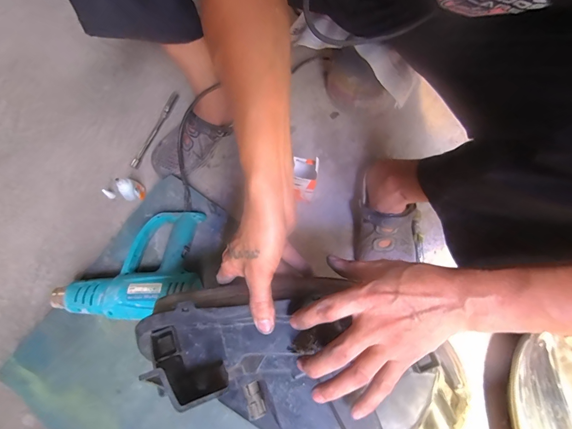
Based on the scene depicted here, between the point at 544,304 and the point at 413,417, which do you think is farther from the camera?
the point at 413,417

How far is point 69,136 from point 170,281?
44.9 cm

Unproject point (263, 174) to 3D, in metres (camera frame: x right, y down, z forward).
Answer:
(-0.021, -0.038, 0.293)

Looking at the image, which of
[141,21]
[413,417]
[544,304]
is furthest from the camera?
[141,21]

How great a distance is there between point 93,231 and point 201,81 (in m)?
0.382

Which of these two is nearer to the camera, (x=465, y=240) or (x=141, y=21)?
(x=465, y=240)

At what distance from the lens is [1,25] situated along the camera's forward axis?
2.529ft

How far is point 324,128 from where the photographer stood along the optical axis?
683 mm

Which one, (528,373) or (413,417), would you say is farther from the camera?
(528,373)

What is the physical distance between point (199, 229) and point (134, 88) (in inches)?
15.84

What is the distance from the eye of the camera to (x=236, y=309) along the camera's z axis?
0.317m

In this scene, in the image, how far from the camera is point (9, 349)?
0.556m

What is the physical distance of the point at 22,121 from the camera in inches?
27.19

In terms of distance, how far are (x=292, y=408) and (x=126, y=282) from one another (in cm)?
32.5

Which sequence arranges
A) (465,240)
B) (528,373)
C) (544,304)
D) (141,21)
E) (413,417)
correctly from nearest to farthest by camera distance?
(544,304) < (413,417) < (465,240) < (141,21) < (528,373)

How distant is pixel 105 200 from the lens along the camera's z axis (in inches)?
25.46

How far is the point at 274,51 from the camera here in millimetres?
290

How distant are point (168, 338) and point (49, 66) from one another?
808mm

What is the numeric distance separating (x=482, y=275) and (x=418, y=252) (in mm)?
335

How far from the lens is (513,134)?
0.897 feet

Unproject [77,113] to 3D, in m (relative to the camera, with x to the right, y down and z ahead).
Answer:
(-0.480, -0.232, 0.704)

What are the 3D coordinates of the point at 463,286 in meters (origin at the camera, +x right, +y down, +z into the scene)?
(0.156, 0.063, 0.271)

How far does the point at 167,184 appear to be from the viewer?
1.997 feet
